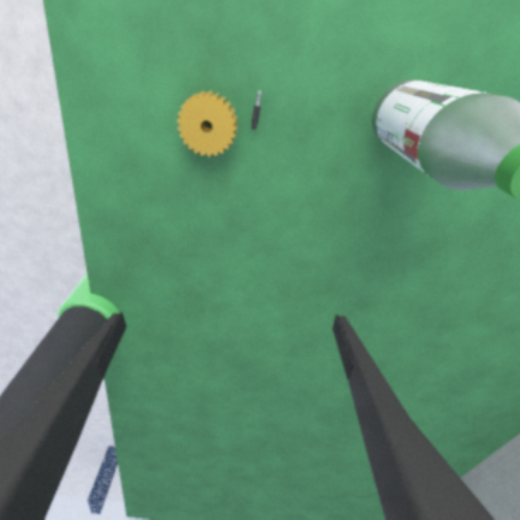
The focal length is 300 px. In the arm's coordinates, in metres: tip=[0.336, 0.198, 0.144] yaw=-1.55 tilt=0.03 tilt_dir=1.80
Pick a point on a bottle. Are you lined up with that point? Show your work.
Bottle: pixel (471, 140)
Spot straight below the gripper: (247, 169)
Offset right in the picture ~ 0.140 m
Offset up in the picture ~ 0.069 m
Picture right, in the arm's axes = (cos(yaw), sin(yaw)) = (cos(-1.55), sin(-1.55)) = (0.021, -1.000)
Picture up, in the arm's axes = (-sin(yaw), cos(yaw)) = (1.000, 0.021)
Move = offset right * picture right + offset up * picture up = 0.140 * (0.021, -1.000) + 0.069 * (1.000, 0.021) = (0.072, -0.139) m
New position = tip + move = (0.336, 0.198) + (0.072, -0.139) = (0.408, 0.059) m
Distance to move = sqrt(0.072**2 + (-0.139)**2) = 0.157 m
Lined up (within 0.02 m)? 0.157 >= 0.02, so no
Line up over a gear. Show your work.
Gear: pixel (201, 132)
Spot straight below the gripper: (247, 169)
Offset right in the picture ~ -0.046 m
Offset up in the picture ~ 0.045 m
Picture right, in the arm's axes = (cos(yaw), sin(yaw)) = (cos(-1.55), sin(-1.55)) = (0.021, -1.000)
Picture up, in the arm's axes = (-sin(yaw), cos(yaw)) = (1.000, 0.021)
Move = offset right * picture right + offset up * picture up = -0.046 * (0.021, -1.000) + 0.045 * (1.000, 0.021) = (0.044, 0.047) m
New position = tip + move = (0.336, 0.198) + (0.044, 0.047) = (0.380, 0.245) m
Distance to move = sqrt(0.044**2 + 0.047**2) = 0.064 m
Lined up before the move (within 0.02 m)? 0.064 >= 0.02, so no
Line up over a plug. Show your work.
Plug: pixel (256, 112)
Spot straight below the gripper: (247, 169)
Offset right in the picture ~ 0.009 m
Offset up in the picture ~ 0.062 m
Picture right, in the arm's axes = (cos(yaw), sin(yaw)) = (cos(-1.55), sin(-1.55)) = (0.021, -1.000)
Picture up, in the arm's axes = (-sin(yaw), cos(yaw)) = (1.000, 0.021)
Move = offset right * picture right + offset up * picture up = 0.009 * (0.021, -1.000) + 0.062 * (1.000, 0.021) = (0.062, -0.008) m
New position = tip + move = (0.336, 0.198) + (0.062, -0.008) = (0.398, 0.190) m
Distance to move = sqrt(0.062**2 + (-0.008)**2) = 0.063 m
Lined up before the move (within 0.02 m)? 0.063 >= 0.02, so no
